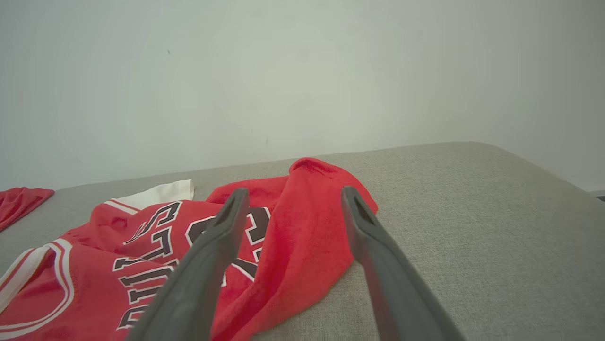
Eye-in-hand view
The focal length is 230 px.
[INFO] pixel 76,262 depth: 22.8 cm.
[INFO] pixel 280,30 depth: 50.8 cm.
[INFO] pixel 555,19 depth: 46.1 cm.
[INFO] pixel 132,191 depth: 42.4 cm.
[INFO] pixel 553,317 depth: 15.7 cm.
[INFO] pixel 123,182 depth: 48.2 cm.
